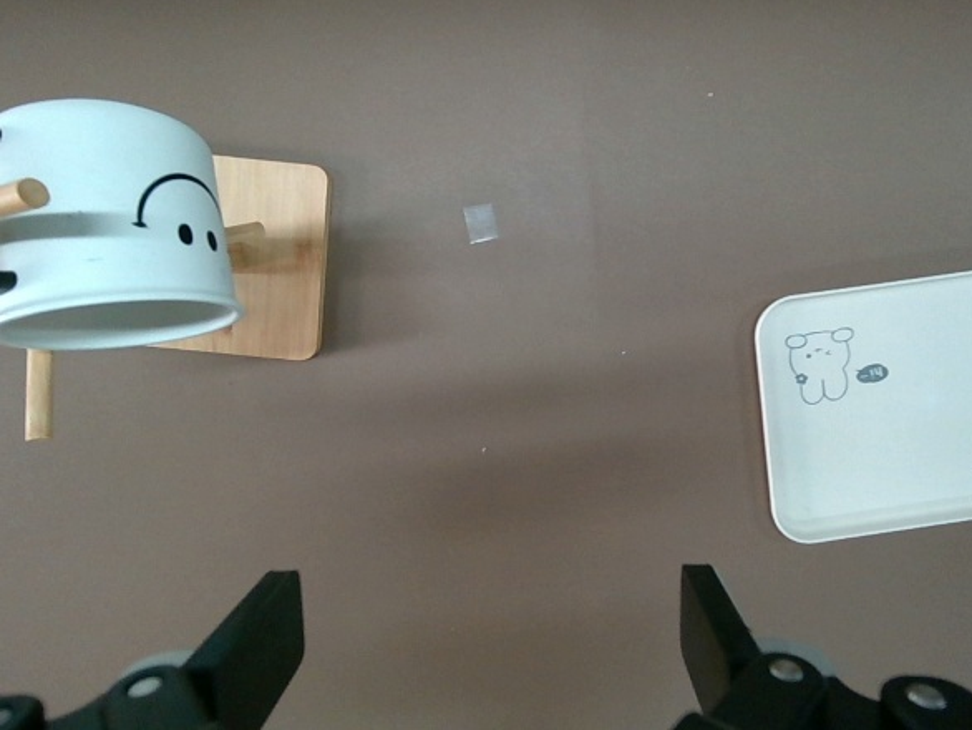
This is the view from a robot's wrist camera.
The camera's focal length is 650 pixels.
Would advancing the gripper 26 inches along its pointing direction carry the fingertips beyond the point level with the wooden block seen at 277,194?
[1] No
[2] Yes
2
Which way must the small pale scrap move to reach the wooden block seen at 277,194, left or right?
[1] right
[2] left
2
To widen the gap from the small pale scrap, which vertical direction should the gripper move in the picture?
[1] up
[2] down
2
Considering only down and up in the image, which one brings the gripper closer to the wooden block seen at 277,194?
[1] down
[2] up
2
